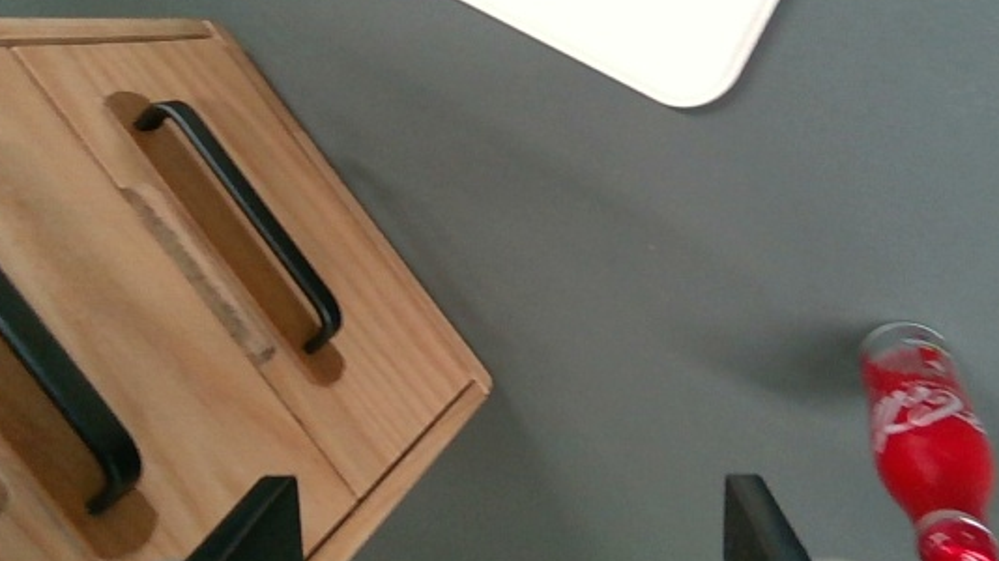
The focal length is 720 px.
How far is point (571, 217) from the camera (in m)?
0.494
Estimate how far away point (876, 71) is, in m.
0.407
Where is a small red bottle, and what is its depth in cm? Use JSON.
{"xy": [925, 438], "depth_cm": 33.9}
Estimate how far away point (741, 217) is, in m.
0.457
